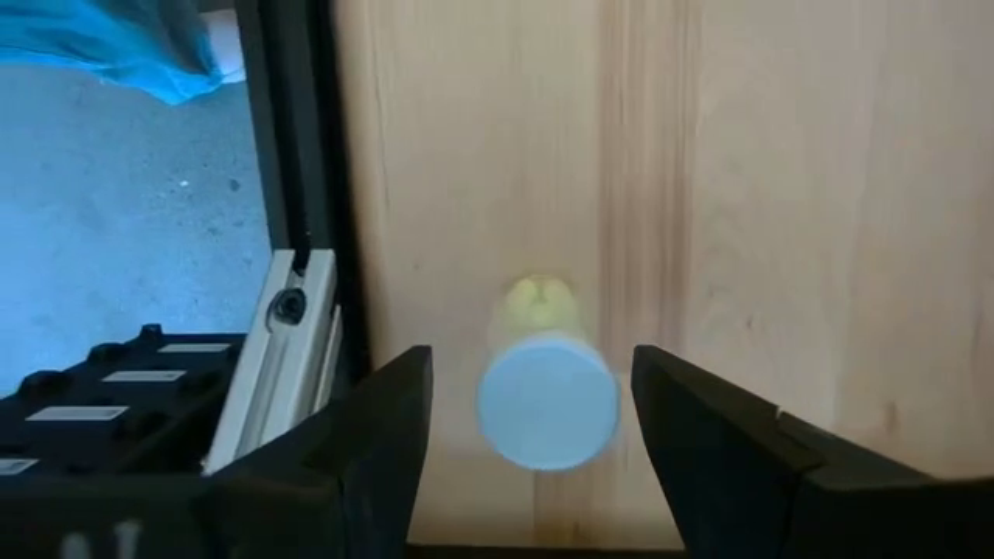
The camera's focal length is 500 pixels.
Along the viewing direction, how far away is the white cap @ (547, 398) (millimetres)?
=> 91
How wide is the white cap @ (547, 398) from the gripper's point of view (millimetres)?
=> 25
